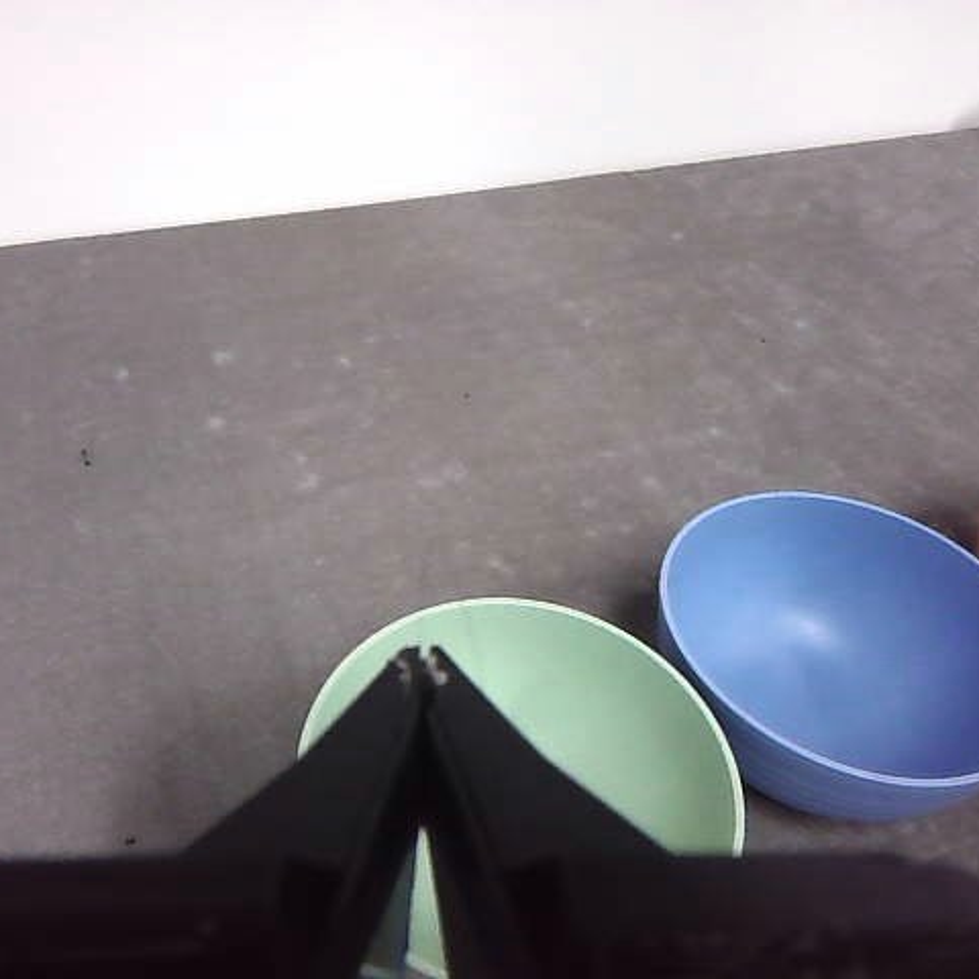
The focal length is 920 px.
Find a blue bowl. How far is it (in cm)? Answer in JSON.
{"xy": [855, 649], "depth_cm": 43.3}
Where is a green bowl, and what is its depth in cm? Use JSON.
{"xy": [610, 723], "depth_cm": 36.7}
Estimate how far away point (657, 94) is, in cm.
83.5
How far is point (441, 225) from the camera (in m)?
0.784
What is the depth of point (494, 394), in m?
0.607
